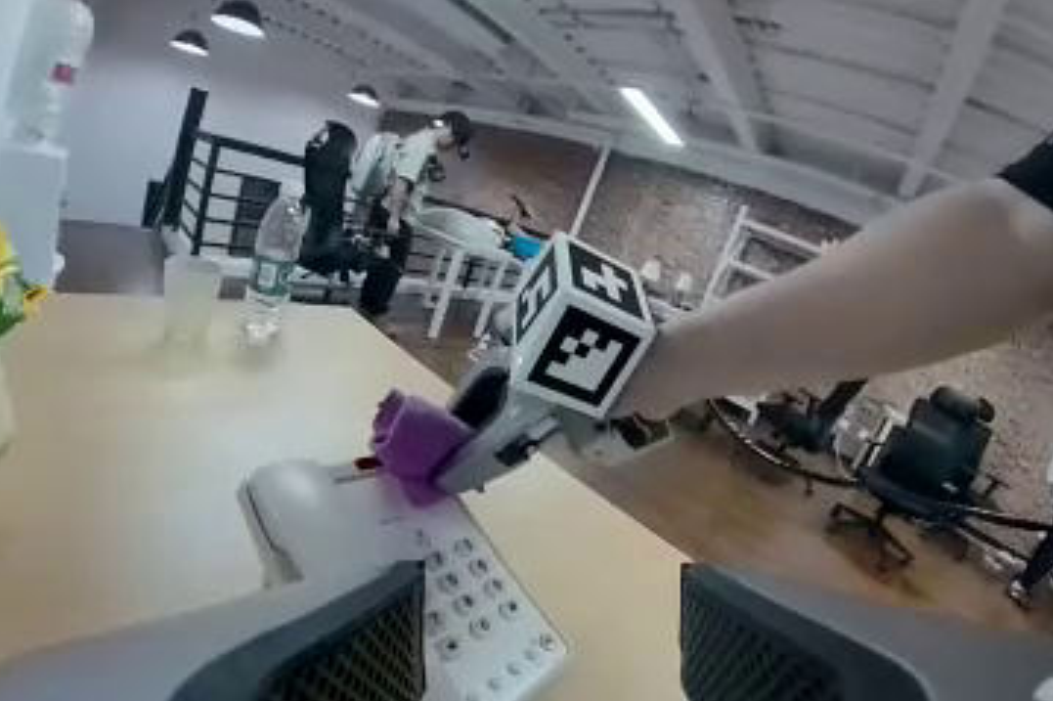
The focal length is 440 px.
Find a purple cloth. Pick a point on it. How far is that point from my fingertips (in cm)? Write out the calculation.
Where the fingertips would meet: pixel (574, 570), depth ≈ 11.0 cm
Purple cloth: pixel (412, 438), depth ≈ 29.5 cm
Forward = object depth - fingertip depth = 29.5 - 11.0 = 18.5 cm
Right of the fingertips ≈ -9.8 cm
Down from the fingertips ≈ -0.4 cm
Distance = √(forward² + right² + down²) = √(18.5² + (-9.8)² + (-0.4)²) = 20.9 cm
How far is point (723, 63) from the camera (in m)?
2.846
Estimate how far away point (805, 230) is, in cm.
433.6
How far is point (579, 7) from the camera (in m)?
3.204
